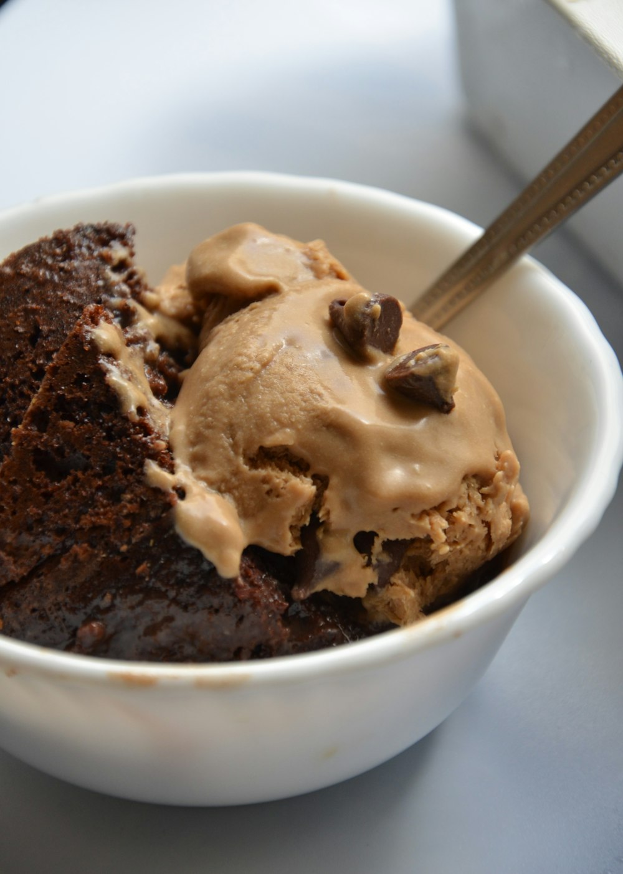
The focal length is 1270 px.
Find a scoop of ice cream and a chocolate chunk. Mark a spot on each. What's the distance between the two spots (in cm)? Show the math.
Scoop of ice cream: pixel (332, 438), depth ≈ 19.2 cm
Chocolate chunk: pixel (426, 375), depth ≈ 19.2 cm
Gap across the image ≈ 1.7 cm
Depth gap = 19.2 - 19.2 = 0.0 cm
Total distance = √(gap across the image² + depth gap²) = √(1.7² + 0.0²) = 1.7 cm
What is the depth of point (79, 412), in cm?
18.9
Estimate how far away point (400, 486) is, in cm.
18.9
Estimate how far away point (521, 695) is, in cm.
22.0
